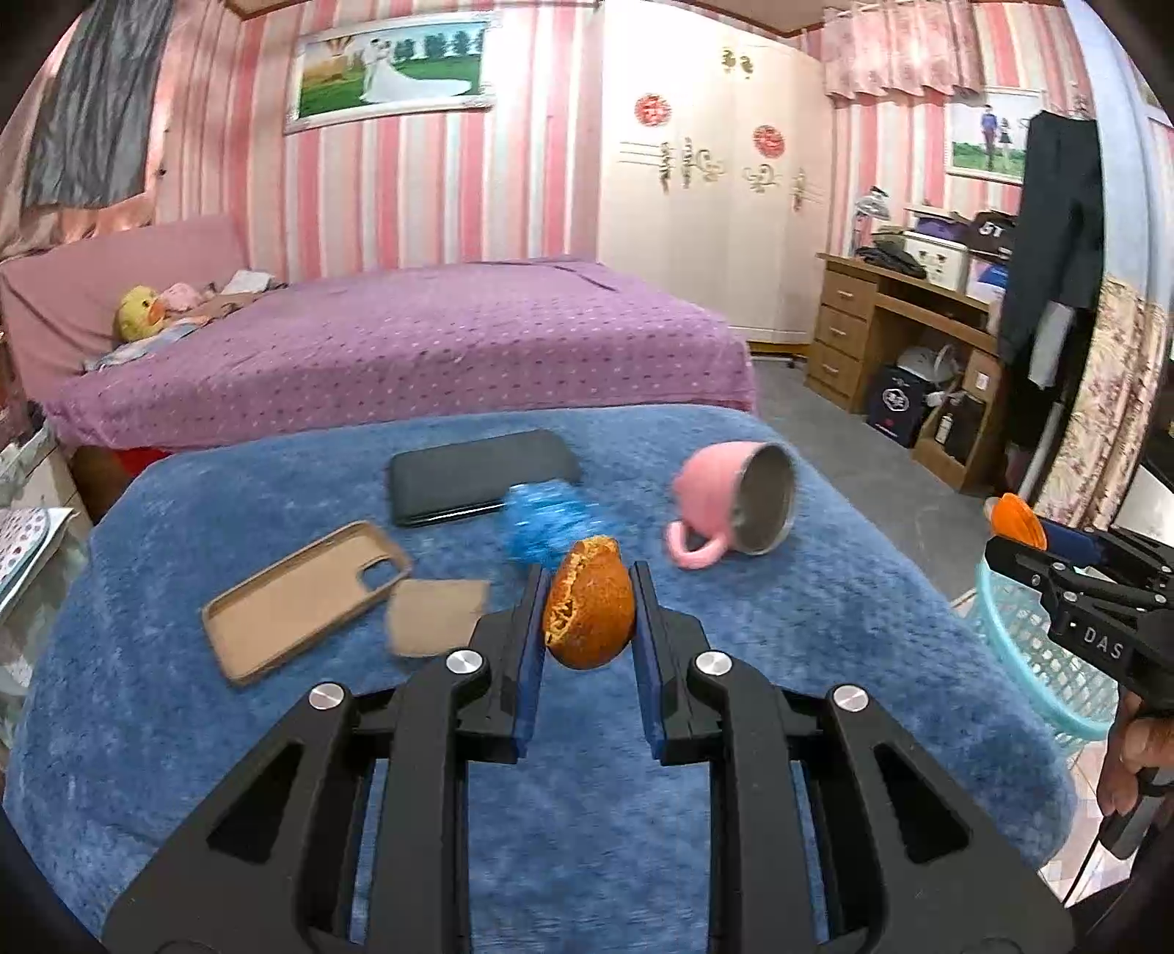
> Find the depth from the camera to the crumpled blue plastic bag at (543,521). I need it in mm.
269 mm.
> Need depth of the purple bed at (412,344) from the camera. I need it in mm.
It's 888 mm away.
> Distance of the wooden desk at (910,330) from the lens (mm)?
Somewhere near 1665 mm.
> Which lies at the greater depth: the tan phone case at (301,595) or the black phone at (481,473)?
The black phone.
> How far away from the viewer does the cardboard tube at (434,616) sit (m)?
I'd say 0.221 m.
